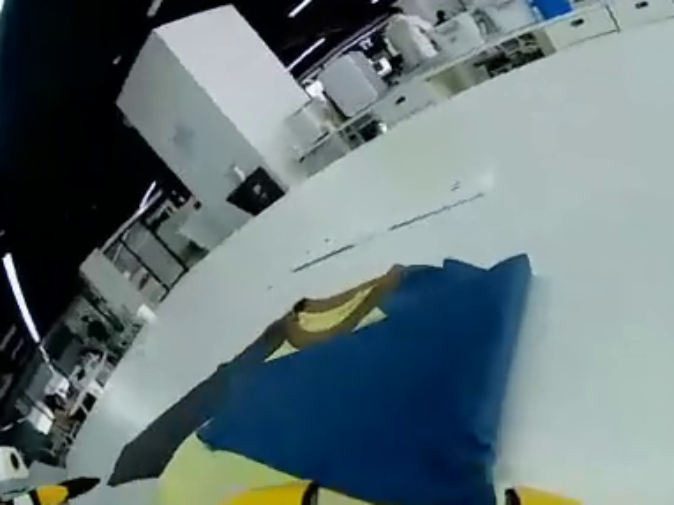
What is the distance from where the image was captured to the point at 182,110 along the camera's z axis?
2727 mm

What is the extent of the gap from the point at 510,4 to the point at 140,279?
19.721ft

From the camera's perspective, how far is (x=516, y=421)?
0.140m

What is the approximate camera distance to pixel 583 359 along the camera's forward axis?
0.139 m

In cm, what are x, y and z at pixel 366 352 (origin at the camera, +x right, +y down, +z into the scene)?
(1.9, 6.8, 24.7)

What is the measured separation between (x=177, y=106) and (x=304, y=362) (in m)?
3.061

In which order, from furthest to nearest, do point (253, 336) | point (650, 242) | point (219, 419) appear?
point (253, 336) > point (219, 419) > point (650, 242)

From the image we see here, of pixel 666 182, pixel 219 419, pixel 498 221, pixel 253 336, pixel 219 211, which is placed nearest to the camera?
pixel 666 182

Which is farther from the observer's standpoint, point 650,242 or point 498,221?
point 498,221

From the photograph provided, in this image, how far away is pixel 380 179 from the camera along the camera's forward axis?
24.45 inches

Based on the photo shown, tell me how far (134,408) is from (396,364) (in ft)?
2.208

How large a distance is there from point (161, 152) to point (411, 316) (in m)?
3.486

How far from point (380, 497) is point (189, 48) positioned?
3192 mm

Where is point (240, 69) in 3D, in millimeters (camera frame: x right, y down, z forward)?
(-852, -1539, 2805)

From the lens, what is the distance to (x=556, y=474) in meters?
0.107

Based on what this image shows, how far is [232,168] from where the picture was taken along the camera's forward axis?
112.42 inches

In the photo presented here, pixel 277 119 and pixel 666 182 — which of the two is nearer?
pixel 666 182

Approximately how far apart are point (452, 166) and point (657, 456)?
415 millimetres

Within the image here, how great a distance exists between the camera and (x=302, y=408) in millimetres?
248

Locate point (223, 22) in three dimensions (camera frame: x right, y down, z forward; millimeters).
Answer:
(-1096, -2074, 2780)

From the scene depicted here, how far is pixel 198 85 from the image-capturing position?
2533mm

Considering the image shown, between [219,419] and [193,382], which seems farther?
[193,382]

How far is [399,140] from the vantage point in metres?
0.790
